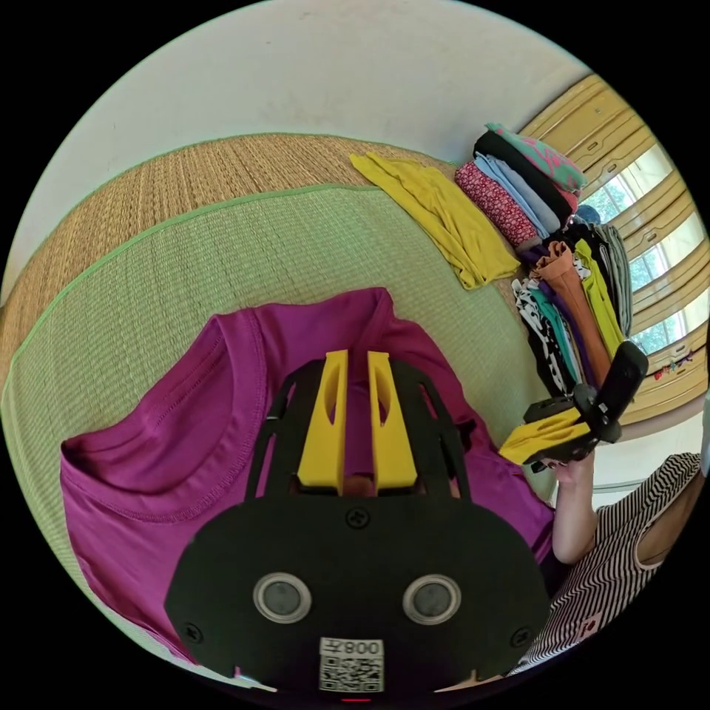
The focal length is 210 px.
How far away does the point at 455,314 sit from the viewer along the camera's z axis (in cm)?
27.9

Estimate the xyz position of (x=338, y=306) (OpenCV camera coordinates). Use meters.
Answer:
(-0.020, -0.053, 0.194)

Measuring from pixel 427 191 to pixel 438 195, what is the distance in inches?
1.07

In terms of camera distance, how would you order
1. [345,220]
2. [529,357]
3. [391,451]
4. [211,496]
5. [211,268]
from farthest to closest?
[529,357]
[345,220]
[211,268]
[211,496]
[391,451]

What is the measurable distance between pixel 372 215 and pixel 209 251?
0.236 m

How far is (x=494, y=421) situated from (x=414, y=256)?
0.881 feet

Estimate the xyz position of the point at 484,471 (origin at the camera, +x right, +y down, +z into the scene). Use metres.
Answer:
(0.161, 0.141, 0.216)

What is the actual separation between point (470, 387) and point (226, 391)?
272 millimetres

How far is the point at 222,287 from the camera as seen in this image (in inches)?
6.64

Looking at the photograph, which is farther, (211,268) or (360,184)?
(360,184)

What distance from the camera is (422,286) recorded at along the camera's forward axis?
26.8 centimetres

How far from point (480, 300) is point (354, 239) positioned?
239mm

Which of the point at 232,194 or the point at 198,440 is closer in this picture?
the point at 198,440

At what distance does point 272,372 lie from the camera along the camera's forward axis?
0.155 m

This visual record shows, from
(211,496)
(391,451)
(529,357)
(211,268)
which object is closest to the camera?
(391,451)

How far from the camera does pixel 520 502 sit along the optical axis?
0.736ft

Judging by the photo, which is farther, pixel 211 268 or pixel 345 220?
pixel 345 220

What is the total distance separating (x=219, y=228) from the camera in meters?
0.178

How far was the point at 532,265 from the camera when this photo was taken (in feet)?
1.553

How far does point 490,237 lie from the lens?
0.402 metres

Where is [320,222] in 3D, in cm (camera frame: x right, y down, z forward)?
(-5.1, -18.2, 23.5)

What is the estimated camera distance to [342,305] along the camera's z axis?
0.197 metres

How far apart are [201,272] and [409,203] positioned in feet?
1.165
